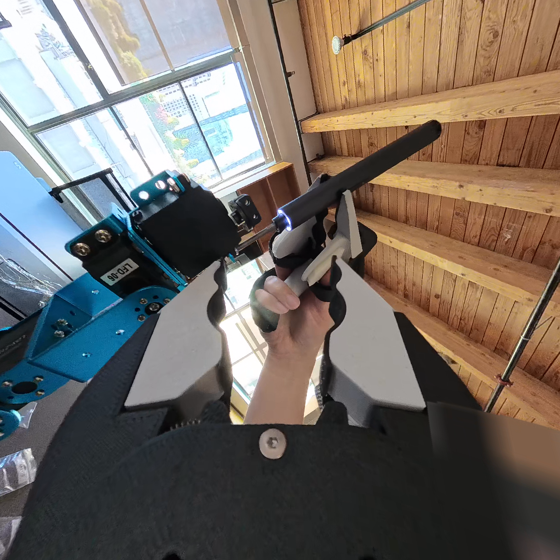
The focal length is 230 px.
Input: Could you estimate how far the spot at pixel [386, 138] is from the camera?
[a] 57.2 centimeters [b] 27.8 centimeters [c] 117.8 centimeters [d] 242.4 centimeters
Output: [d] 242.4 centimeters
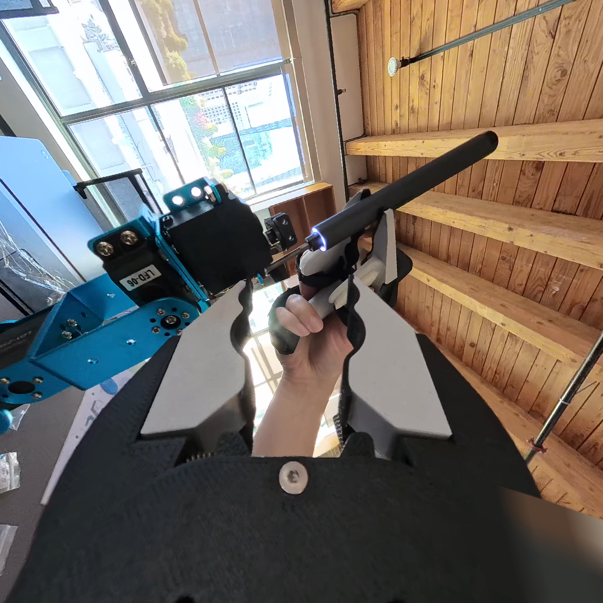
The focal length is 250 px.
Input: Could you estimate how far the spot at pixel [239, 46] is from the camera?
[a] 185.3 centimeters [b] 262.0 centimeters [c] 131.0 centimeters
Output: [b] 262.0 centimeters
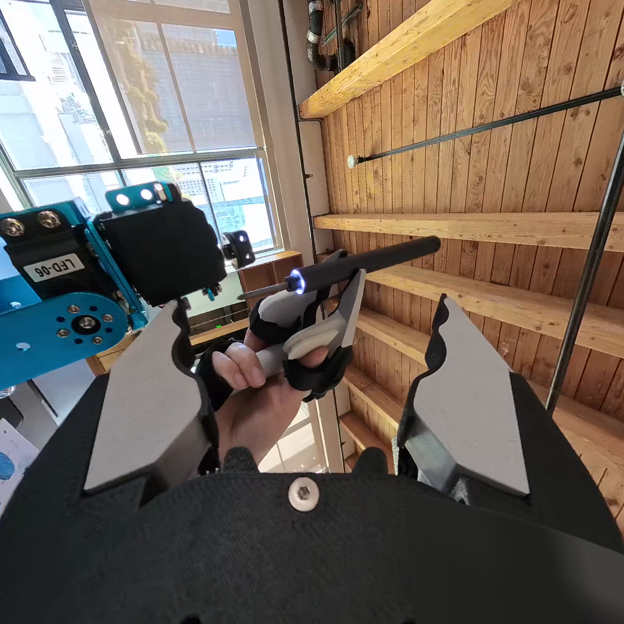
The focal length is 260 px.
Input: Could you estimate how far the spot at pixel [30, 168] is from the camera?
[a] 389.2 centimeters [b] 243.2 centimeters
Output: [b] 243.2 centimeters
